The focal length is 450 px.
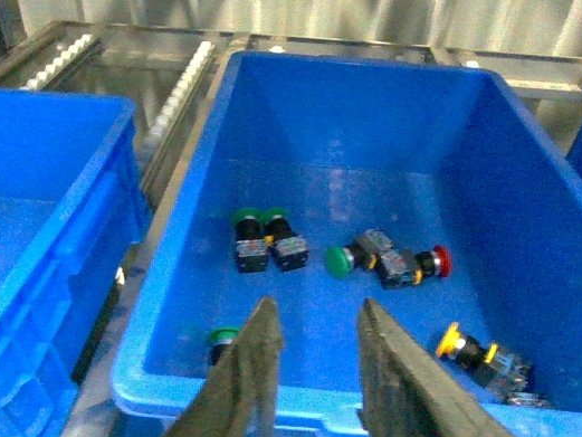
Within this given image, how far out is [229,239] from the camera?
21.49 inches

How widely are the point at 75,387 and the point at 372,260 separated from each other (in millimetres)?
331

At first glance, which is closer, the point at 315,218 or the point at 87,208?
the point at 87,208

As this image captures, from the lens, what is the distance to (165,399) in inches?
9.25

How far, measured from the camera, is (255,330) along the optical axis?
0.275 feet

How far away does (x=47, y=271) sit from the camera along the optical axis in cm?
31.8

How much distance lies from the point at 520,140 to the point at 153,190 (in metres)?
0.46

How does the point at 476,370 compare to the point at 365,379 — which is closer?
the point at 365,379

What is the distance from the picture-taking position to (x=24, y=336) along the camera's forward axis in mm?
299

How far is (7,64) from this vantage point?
85.8 centimetres

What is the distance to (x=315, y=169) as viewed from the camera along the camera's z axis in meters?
0.70

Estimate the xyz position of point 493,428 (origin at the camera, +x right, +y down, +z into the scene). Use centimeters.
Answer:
(2.9, 3.1, 6.6)

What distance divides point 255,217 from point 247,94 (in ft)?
0.63

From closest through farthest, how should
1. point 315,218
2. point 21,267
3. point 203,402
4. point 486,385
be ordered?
1. point 203,402
2. point 21,267
3. point 486,385
4. point 315,218

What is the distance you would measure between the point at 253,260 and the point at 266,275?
0.02 metres

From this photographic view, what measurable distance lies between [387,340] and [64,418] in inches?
13.97

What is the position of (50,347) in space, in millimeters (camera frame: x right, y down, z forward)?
(-183, 98, 331)

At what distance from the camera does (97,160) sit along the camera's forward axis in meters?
0.40

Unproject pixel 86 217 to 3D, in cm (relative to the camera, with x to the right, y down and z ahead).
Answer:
(-17.3, -0.1, 36.8)

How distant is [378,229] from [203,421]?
20.04 inches

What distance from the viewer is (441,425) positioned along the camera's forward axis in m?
0.07

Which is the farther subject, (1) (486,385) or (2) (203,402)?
(1) (486,385)

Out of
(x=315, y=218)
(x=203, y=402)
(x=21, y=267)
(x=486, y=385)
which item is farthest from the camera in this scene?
(x=315, y=218)
